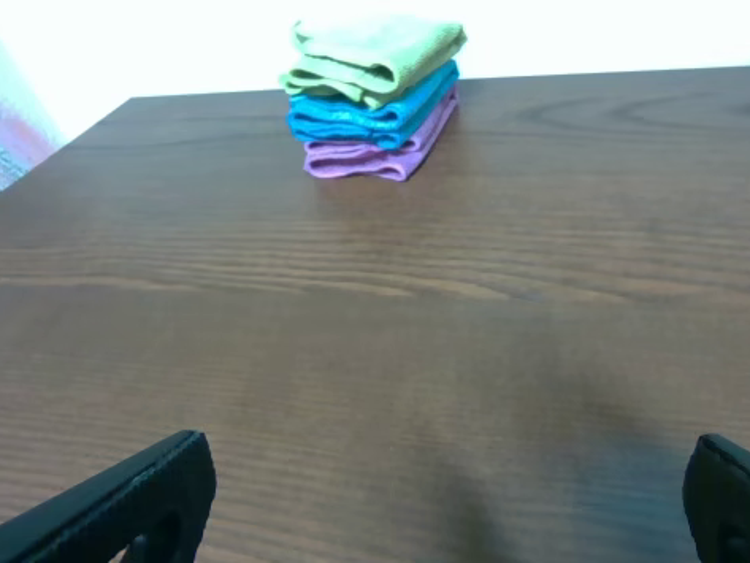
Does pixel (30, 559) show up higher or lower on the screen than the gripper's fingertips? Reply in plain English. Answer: Pixel (30, 559) is lower in the shot.
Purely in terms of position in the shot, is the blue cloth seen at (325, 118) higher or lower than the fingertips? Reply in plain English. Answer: In the shot, the blue cloth seen at (325, 118) appears higher than the fingertips.
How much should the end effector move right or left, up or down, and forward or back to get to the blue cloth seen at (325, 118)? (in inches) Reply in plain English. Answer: The arm brings its fingertips to the blue cloth seen at (325, 118) by translating the gripper 3.8in to the left, 0.2in up and 14.4in forward.
